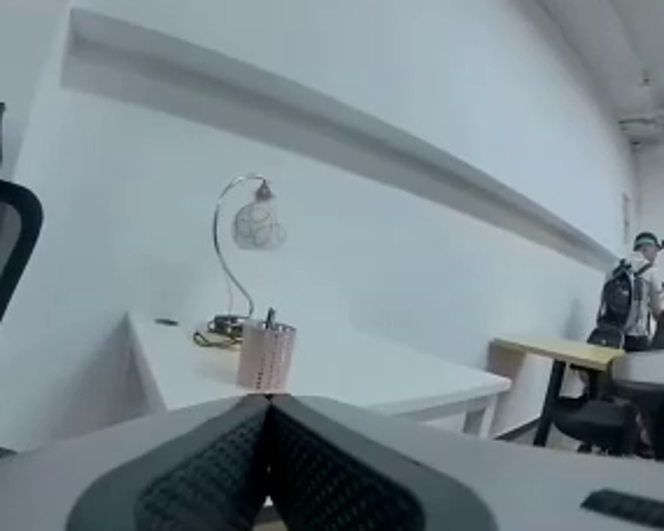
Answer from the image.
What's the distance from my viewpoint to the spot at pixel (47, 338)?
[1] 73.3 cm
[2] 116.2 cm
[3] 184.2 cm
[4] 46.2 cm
[1] 73.3 cm
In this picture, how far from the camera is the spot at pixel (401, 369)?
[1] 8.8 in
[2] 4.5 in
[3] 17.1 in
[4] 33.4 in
[4] 33.4 in
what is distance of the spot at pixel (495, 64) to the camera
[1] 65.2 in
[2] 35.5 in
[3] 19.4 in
[1] 65.2 in
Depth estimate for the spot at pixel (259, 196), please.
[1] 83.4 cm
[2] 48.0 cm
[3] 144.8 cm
[1] 83.4 cm
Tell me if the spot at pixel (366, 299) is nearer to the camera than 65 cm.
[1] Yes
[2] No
[2] No
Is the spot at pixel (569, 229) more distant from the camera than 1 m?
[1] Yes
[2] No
[1] Yes
